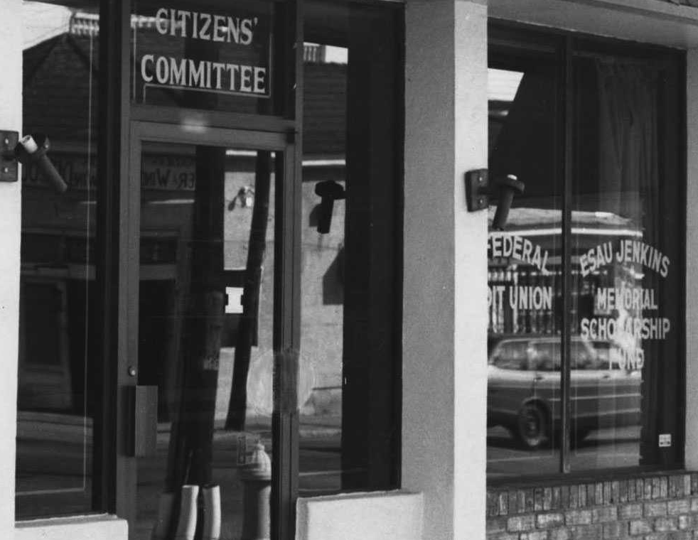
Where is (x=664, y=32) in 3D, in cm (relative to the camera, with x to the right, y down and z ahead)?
(152, -114, 937)

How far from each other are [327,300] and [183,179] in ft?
3.49

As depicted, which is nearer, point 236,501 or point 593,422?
point 236,501

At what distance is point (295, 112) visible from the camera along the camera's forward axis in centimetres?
792

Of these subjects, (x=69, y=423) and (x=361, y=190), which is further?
(x=361, y=190)

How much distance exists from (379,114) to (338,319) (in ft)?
3.00

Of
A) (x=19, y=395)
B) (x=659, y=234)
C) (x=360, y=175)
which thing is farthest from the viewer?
(x=659, y=234)

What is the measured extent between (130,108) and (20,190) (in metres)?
0.78

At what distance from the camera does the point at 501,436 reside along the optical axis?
29.3ft

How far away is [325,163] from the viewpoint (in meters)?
8.23

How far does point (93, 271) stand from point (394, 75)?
1.94m

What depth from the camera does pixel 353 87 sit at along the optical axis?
835 cm

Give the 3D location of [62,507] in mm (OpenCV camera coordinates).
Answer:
(-1021, 849, 6953)

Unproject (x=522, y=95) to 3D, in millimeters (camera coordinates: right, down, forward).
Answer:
(812, -816, 9107)

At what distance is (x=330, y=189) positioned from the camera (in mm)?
8260

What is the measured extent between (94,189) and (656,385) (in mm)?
3957

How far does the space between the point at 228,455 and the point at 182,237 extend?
0.90m

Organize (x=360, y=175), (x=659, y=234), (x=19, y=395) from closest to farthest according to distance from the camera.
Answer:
(x=19, y=395) < (x=360, y=175) < (x=659, y=234)

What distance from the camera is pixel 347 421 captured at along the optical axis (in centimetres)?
832

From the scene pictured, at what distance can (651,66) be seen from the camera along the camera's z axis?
9918 millimetres

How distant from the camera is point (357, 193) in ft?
27.5

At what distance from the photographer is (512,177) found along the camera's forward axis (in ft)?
28.7

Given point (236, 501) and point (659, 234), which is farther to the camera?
point (659, 234)
